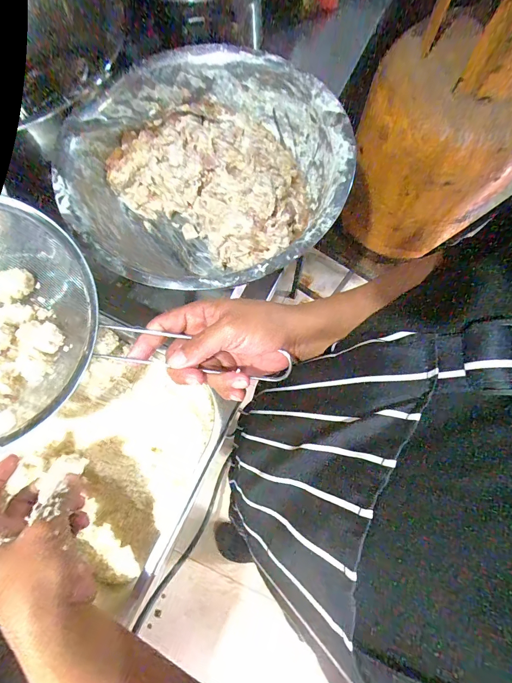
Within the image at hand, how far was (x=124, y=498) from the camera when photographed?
13.67 inches

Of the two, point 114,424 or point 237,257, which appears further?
point 237,257

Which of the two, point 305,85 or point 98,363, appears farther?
point 305,85

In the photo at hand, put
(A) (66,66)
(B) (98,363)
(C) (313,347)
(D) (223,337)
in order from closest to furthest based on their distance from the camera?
(D) (223,337) → (C) (313,347) → (B) (98,363) → (A) (66,66)

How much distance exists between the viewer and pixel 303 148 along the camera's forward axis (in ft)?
1.526

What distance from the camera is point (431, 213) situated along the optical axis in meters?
0.621

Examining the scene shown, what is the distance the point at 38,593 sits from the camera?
211mm

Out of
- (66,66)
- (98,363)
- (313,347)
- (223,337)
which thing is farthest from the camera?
(66,66)

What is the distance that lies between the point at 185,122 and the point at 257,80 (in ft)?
0.374

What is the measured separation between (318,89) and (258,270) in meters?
0.258

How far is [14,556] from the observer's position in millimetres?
221

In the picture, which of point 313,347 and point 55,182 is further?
point 55,182

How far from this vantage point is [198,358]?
10.01 inches

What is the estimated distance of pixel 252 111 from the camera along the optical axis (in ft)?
1.588

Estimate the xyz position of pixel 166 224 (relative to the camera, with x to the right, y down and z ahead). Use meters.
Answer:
(-0.133, -0.175, 0.489)

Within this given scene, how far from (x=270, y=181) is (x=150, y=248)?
0.632 feet

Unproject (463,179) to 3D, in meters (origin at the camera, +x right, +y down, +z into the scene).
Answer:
(0.342, -0.266, 0.540)

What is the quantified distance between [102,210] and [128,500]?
0.362 m

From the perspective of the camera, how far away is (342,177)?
1.214ft

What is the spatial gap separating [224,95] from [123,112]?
0.475 ft

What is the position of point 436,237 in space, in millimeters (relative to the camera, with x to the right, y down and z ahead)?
(371, -214, 676)

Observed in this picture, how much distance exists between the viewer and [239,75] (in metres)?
0.448

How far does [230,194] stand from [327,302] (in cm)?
22.8
